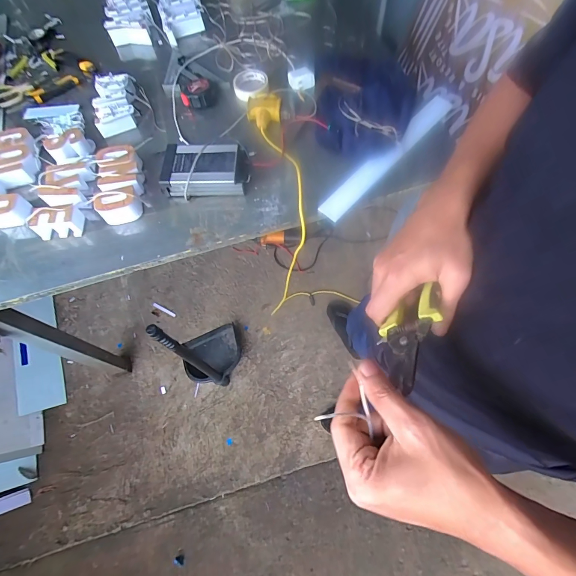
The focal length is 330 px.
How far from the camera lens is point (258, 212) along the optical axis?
0.72 meters

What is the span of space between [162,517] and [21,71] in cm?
154.1

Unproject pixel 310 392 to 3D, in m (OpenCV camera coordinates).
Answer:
(0.089, 0.407, 1.295)

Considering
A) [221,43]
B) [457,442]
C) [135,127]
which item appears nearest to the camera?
[457,442]

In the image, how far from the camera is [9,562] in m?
1.15

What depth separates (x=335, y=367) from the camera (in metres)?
1.30

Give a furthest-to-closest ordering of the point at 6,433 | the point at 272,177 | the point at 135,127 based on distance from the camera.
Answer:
the point at 6,433, the point at 135,127, the point at 272,177

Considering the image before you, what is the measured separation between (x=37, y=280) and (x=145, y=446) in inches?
33.43

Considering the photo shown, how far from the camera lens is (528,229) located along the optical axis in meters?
0.23

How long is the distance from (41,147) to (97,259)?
37.6 centimetres

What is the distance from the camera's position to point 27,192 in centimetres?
78.6

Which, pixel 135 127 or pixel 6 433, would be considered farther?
pixel 6 433

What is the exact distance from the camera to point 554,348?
0.683 ft

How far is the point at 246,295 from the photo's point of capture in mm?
1518

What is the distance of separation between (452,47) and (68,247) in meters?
1.63

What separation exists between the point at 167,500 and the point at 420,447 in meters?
1.27

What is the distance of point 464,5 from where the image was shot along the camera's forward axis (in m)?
1.34

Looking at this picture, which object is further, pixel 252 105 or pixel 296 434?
pixel 296 434

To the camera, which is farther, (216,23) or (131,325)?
(131,325)

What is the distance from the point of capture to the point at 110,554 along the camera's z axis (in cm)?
111.8

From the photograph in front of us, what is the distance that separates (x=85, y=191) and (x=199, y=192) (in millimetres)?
262

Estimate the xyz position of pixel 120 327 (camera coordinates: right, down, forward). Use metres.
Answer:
(-0.749, 0.177, 1.480)

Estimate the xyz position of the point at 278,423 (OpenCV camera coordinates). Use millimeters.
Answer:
(-37, 516, 1259)
